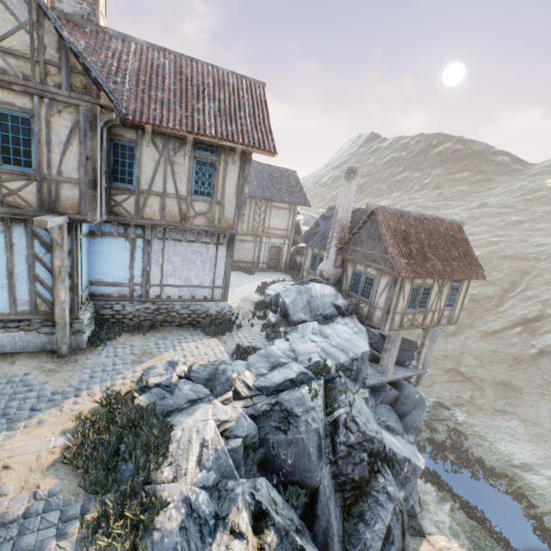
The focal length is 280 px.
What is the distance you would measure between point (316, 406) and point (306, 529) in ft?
8.45

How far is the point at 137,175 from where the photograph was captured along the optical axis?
8789 mm

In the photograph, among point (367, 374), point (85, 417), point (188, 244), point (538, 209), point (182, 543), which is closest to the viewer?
point (182, 543)

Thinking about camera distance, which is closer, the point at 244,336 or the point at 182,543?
the point at 182,543

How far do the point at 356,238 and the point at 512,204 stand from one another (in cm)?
7319

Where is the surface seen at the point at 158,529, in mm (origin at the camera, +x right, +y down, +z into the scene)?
(-1778, 3865, 4199)

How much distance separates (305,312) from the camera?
13.1m

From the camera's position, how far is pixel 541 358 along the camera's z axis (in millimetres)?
27172

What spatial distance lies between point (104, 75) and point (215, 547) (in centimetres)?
1169

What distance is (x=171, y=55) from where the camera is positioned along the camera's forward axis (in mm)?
9883

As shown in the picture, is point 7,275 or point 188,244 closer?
point 7,275

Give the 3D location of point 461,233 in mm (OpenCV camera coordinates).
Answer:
(11438, -2574, 16984)

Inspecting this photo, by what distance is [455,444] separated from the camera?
20.2 meters

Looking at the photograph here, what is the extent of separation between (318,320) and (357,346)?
2300 millimetres

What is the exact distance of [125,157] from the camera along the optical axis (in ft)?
28.2

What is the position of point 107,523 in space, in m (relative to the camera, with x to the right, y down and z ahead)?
(-2.57, 3.79, 4.20)

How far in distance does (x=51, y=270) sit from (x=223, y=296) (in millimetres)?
5724

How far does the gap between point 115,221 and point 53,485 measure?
705 cm

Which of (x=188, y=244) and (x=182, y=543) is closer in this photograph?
(x=182, y=543)

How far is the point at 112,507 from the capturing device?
4367 millimetres

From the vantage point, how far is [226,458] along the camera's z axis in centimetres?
548

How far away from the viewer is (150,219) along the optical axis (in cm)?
930

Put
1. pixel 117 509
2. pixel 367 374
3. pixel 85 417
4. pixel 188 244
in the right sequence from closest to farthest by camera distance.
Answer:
pixel 117 509 → pixel 85 417 → pixel 188 244 → pixel 367 374
